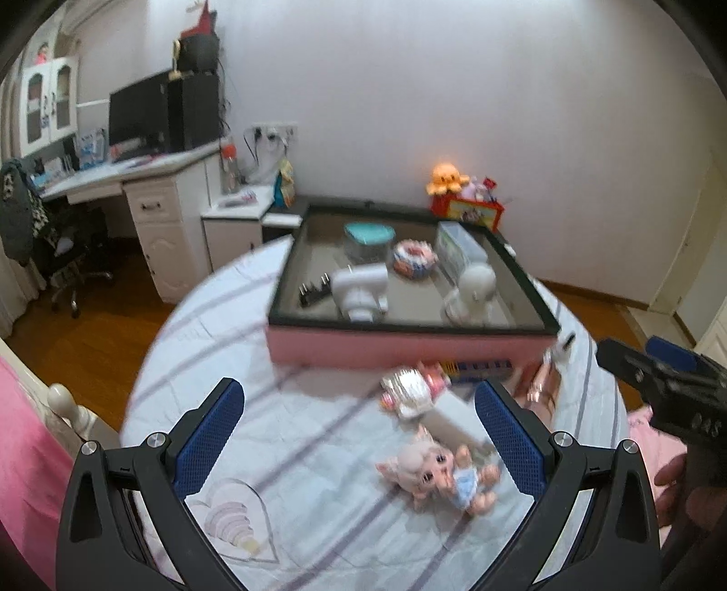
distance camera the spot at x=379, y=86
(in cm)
~104.8 cm.
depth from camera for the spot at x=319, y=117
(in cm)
~116.1 cm.
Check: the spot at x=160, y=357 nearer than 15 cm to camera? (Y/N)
N.
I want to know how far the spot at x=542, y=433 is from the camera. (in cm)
~6.5 cm.
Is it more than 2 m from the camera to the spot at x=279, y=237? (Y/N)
N.
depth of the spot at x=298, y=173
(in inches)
~53.1 in.
